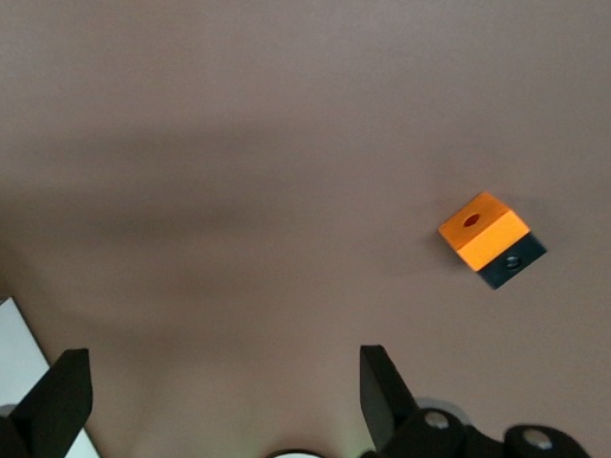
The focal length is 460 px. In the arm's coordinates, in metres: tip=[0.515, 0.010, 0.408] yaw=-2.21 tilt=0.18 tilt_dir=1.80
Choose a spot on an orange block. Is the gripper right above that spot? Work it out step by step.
Orange block: pixel (486, 226)
Spot straight below the gripper: (282, 153)
Offset right in the picture: about 0.223 m
Offset up in the picture: about -0.069 m
Picture right, in the arm's axes = (cos(yaw), sin(yaw)) = (cos(-2.21), sin(-2.21)) = (-0.597, -0.803)
Picture up, in the arm's axes = (-sin(yaw), cos(yaw)) = (0.803, -0.597)
Move = offset right * picture right + offset up * picture up = 0.223 * (-0.597, -0.803) + (-0.069) * (0.803, -0.597) = (-0.189, -0.138) m
Target = tip + move = (0.515, 0.010) + (-0.189, -0.138) = (0.326, -0.128) m
Length of the move = sqrt((-0.189)^2 + (-0.138)^2) = 0.234 m
Lined up (within 0.02 m)? 0.234 >= 0.02, so no
